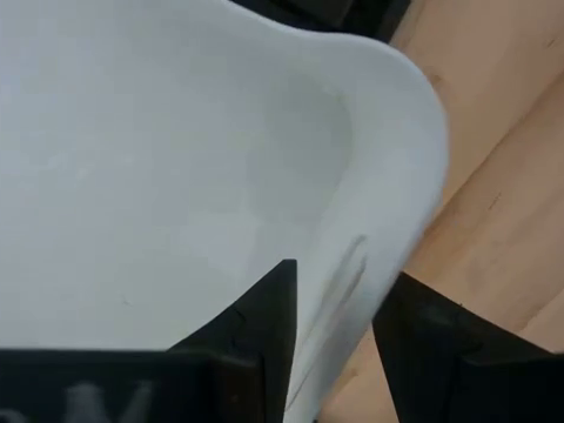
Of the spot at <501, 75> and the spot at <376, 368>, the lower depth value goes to the spot at <501, 75>.
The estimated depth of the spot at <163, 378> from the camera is 1.4 in.
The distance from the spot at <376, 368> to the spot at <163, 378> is 15.0 in.
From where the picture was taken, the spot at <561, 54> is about 11.0 in away.
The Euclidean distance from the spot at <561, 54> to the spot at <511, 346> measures 12.5 in.
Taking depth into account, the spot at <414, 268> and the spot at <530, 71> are 7.3 in apart.
